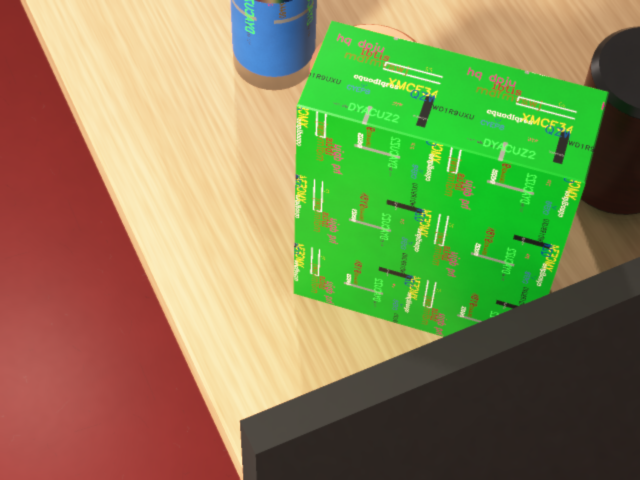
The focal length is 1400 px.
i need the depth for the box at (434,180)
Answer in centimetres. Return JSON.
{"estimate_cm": 73.3}
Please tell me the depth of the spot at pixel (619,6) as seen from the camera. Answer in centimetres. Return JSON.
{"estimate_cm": 101.7}
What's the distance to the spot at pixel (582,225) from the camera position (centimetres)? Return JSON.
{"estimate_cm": 91.5}
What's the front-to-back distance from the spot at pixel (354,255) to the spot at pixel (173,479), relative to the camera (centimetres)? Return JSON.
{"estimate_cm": 71.4}
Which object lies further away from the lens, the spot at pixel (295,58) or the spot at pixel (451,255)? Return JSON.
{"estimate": "spot at pixel (295,58)"}
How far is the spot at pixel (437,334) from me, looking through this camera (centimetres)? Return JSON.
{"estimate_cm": 86.8}
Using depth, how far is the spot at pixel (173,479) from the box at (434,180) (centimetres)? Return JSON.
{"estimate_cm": 88.2}
